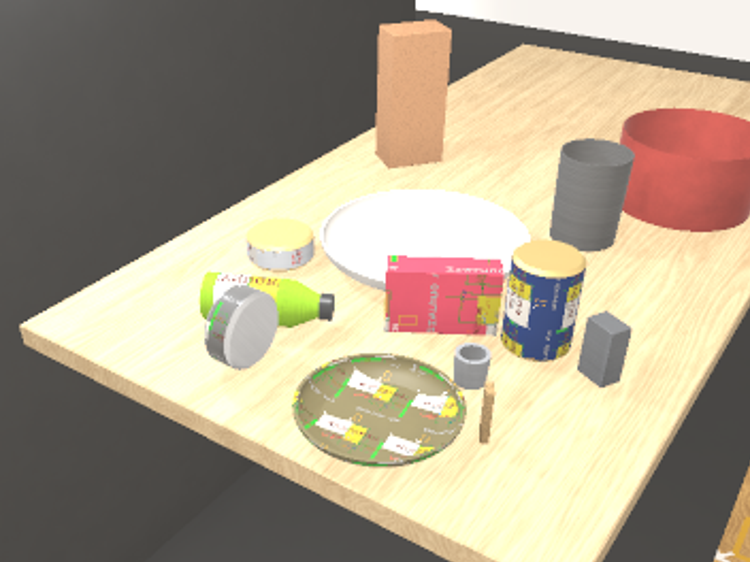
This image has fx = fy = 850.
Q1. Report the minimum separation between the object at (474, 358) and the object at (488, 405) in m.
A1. Approximately 0.06 m.

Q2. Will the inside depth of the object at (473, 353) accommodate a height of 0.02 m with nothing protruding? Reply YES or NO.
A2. YES.

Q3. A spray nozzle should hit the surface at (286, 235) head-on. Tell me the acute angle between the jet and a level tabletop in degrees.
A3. Approximately 89 degrees.

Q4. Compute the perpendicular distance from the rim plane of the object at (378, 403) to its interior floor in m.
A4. Approximately 0.02 m.

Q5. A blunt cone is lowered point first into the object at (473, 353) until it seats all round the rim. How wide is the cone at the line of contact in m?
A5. Approximately 0.03 m.

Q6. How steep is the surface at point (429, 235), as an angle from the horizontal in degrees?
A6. Approximately 0 degrees.

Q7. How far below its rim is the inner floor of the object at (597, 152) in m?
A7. Approximately 0.11 m.

